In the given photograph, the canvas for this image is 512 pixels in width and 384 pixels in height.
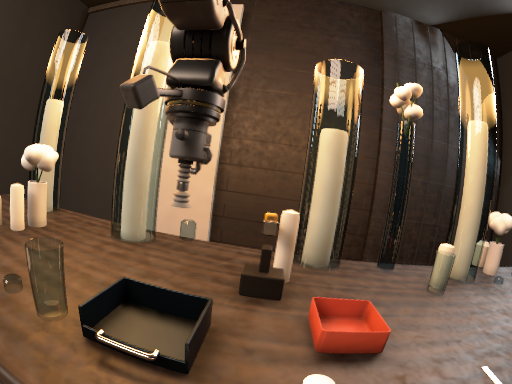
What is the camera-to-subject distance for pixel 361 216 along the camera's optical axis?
7.311 feet

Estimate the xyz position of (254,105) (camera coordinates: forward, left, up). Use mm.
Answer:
(2244, 14, 783)

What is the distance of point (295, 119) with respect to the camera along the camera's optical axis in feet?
7.298

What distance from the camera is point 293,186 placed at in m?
2.260

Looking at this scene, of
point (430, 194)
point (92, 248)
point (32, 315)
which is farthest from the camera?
point (430, 194)

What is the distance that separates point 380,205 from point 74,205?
3.128 metres

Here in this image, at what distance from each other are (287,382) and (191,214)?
2037 millimetres

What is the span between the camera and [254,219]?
2303 millimetres

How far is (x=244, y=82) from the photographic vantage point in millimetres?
2238

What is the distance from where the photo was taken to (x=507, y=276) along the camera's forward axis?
28.71 inches

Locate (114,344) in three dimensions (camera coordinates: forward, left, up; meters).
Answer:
(0.266, 0.189, -0.204)

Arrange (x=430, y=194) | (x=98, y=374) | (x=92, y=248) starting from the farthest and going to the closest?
(x=430, y=194)
(x=92, y=248)
(x=98, y=374)

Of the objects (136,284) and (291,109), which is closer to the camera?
(136,284)

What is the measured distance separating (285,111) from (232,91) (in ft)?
1.721

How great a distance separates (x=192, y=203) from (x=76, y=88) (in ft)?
6.471

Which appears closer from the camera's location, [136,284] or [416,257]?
[136,284]

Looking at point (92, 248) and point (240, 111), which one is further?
point (240, 111)

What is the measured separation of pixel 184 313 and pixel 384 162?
2.165m

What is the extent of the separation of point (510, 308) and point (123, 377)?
38.46 inches

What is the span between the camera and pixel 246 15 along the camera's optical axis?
219.3cm

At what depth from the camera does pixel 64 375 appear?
20.4 cm

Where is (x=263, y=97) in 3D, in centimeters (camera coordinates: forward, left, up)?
(223.4, -6.8, 85.9)

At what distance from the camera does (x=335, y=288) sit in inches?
25.78
